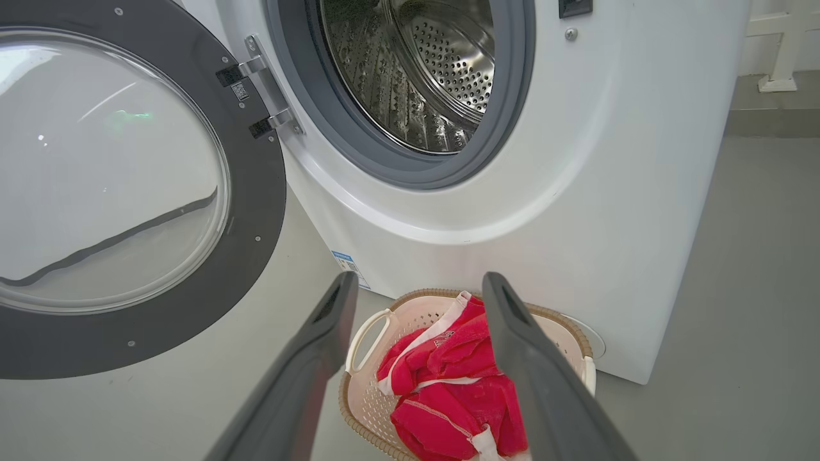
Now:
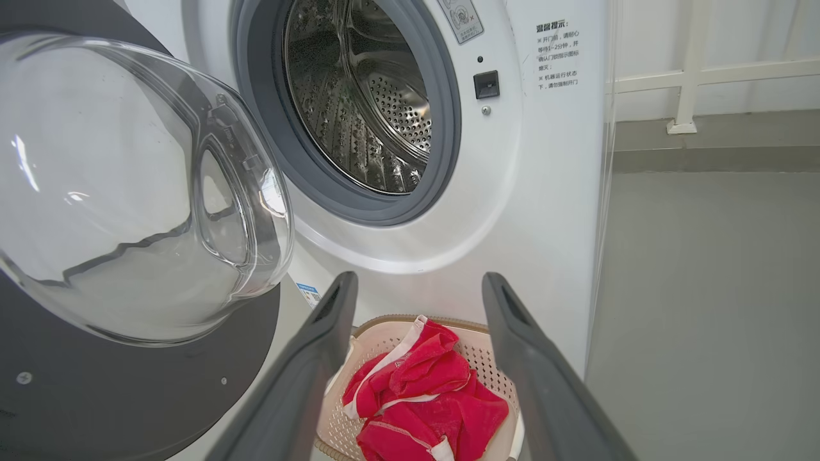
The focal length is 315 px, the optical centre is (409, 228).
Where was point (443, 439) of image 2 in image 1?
[485, 428]
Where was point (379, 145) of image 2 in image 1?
[421, 101]
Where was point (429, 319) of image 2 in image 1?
[473, 295]
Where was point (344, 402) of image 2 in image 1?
[379, 377]
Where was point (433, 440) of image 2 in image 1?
[474, 428]
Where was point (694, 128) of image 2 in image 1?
[794, 85]
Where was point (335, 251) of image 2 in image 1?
[371, 217]
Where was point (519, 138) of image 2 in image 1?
[616, 69]
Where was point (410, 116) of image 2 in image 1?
[457, 68]
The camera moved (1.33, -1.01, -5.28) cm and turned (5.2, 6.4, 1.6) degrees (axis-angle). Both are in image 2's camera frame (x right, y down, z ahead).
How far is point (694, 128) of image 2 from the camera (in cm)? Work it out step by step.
In image 1: (794, 85)
Lens distortion: too large to triangulate
Depth by eye ≈ 86.4 cm
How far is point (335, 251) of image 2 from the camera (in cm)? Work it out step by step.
In image 1: (371, 217)
Lens distortion: small
With the camera's turn undone = (371, 217) rotated by (-5.2, -6.4, -1.6) degrees = (335, 247)
Shift in y = 247 − 251 = -4 px, too small to triangulate
Depth by eye ≈ 54.7 cm
